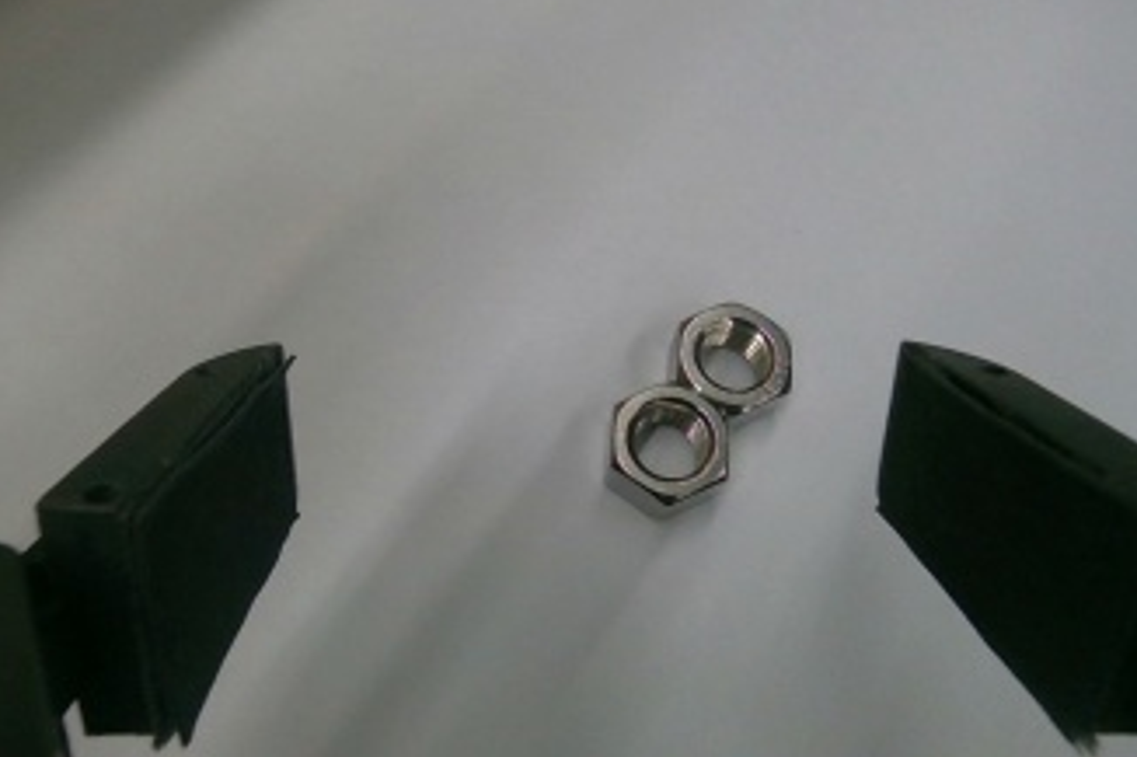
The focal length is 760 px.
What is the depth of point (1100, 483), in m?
0.07
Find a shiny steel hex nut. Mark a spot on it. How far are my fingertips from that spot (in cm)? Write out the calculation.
Where the fingertips would meet: at (576, 392), depth ≈ 11.4 cm
Shiny steel hex nut: at (660, 406), depth ≈ 14.0 cm
Ahead = object depth − fingertip depth = 14.0 − 11.4 = 2.6 cm
Right of the fingertips ≈ 1.8 cm
Down from the fingertips ≈ 0.4 cm
Total distance = √(ahead² + right² + down²) = √(2.6² + 1.8² + 0.4²) = 3.2 cm
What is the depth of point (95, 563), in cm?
6.2
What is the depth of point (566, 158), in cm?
17.3
